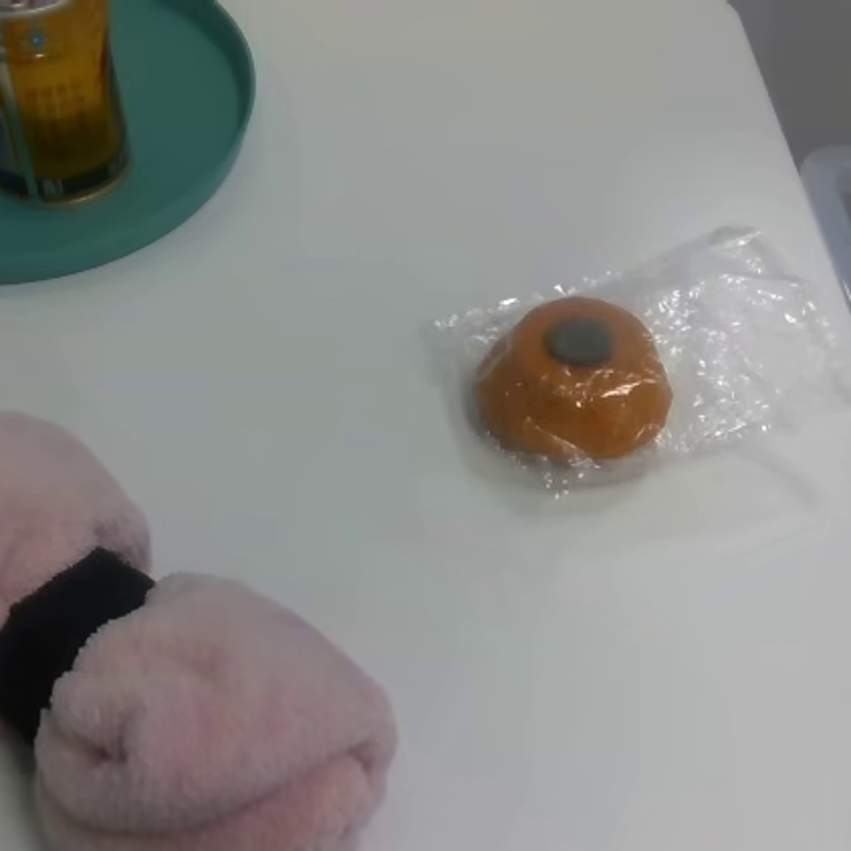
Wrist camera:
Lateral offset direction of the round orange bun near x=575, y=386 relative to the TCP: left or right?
Right, as far as I can tell.
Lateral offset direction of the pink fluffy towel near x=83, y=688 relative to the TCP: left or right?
Left, as far as I can tell.
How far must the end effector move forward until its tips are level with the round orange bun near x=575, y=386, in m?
Approx. 0.306 meters.
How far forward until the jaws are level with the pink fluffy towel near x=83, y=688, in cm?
That'd be 16.7 centimeters.
